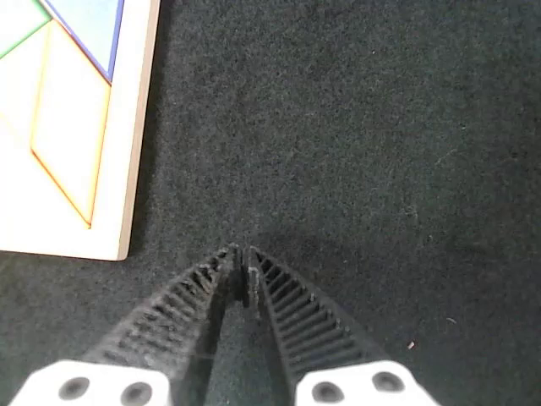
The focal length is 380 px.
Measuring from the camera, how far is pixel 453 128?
13.9 cm

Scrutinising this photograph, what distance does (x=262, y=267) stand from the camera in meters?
0.116

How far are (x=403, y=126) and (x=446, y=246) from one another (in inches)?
1.78

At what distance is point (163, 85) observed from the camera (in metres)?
0.146

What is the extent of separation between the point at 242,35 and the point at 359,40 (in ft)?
0.145

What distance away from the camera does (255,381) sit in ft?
0.443

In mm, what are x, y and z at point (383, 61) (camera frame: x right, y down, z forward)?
(43, -50, 142)

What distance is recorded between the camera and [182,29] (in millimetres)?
148

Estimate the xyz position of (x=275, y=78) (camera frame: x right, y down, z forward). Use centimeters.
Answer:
(0.4, -4.5, 14.4)

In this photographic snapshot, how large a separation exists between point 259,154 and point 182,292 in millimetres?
61

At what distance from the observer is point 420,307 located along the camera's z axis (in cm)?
13.4

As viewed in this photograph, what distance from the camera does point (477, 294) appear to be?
0.133 metres

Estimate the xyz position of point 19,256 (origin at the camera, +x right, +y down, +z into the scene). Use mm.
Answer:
(-92, 22, 144)

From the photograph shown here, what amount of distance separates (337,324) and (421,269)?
0.057 meters

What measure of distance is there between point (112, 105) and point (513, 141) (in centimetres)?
14.5

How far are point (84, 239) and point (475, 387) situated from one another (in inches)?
5.72

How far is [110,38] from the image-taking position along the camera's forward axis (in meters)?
0.143

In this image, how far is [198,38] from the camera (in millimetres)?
147
